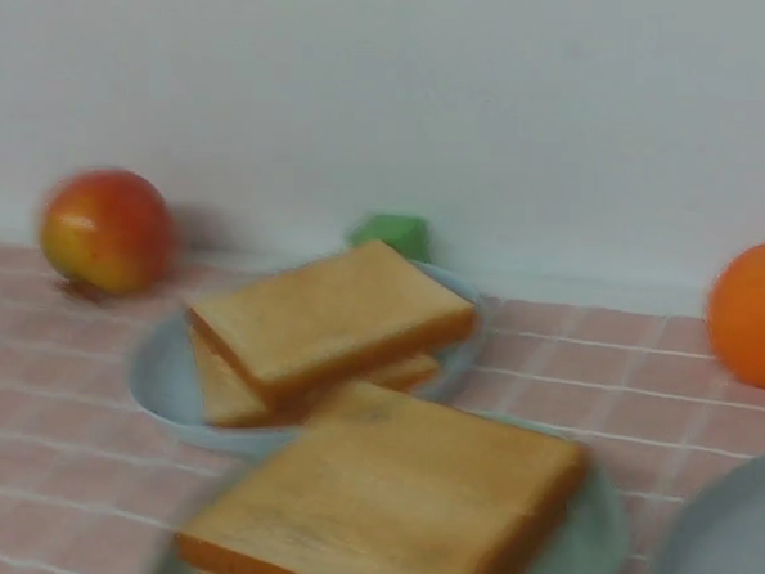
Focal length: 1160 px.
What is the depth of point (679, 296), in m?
0.639
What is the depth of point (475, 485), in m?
0.444
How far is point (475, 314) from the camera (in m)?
0.586
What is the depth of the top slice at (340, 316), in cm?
58.8
